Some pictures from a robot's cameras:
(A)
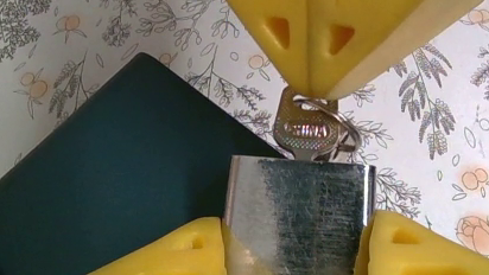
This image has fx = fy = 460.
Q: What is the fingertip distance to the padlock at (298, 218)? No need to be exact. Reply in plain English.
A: The distance from the fingertips to the padlock at (298, 218) is 1 cm.
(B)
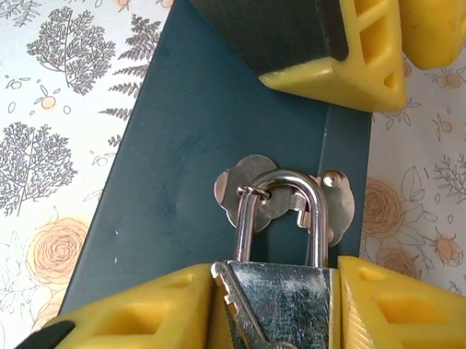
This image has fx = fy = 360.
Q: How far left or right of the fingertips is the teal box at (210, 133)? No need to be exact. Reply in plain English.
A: The lateral offset of the teal box at (210, 133) from the gripper fingertips is 2 cm left.
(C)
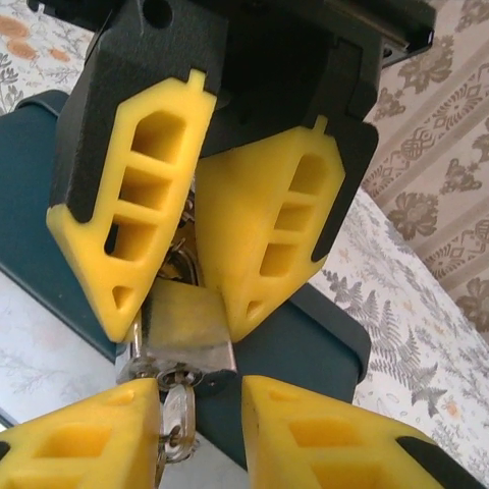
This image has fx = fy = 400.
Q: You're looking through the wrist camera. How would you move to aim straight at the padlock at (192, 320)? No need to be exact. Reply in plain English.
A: The gripper is lined up with the padlock at (192, 320) once it moves 0 cm left and 1 cm up.
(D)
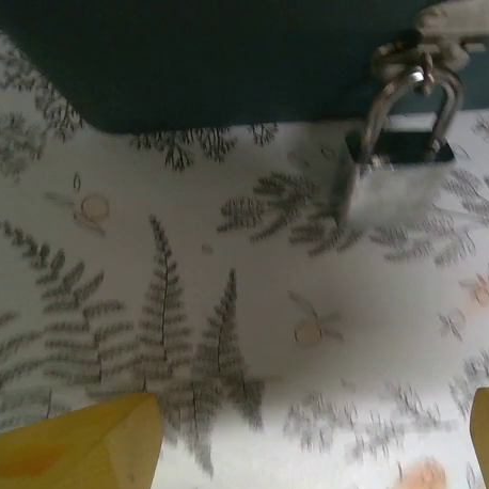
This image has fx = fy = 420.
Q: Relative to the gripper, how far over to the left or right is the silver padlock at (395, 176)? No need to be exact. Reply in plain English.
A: The side offset from the fingertips to the silver padlock at (395, 176) works out to 2 cm right.
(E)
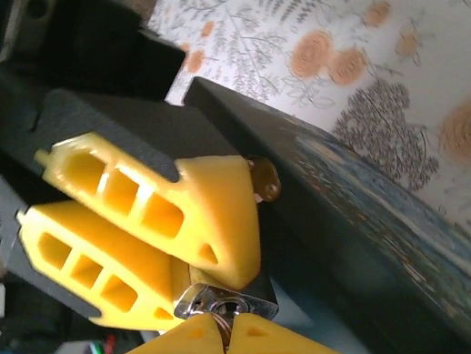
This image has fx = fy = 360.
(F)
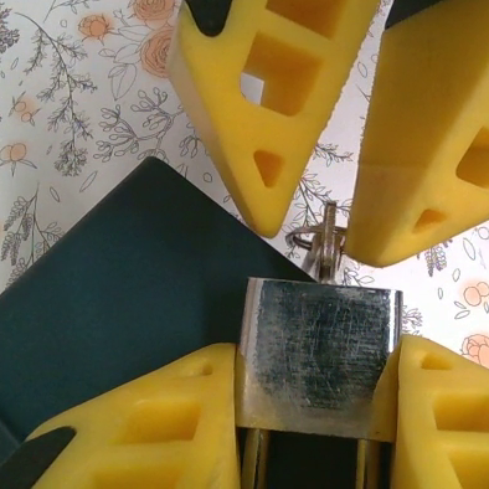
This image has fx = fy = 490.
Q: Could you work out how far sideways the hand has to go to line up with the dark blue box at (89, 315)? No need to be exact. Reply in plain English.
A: The lateral offset of the dark blue box at (89, 315) from the gripper fingertips is 5 cm left.
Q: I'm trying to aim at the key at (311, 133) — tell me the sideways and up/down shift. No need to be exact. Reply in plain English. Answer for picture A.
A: The alignment correction needed for the key at (311, 133) in the gripper's own frame is 0 cm right and 2 cm up.
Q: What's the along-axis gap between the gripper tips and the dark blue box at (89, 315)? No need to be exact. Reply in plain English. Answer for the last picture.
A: Along the gripper's pointing direction, the dark blue box at (89, 315) lies ahead of the fingertips by 1 cm.
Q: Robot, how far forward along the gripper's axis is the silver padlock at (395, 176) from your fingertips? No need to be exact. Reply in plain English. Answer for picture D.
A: Along where the gripper points, the separation between its tips and the silver padlock at (395, 176) is 4 cm.
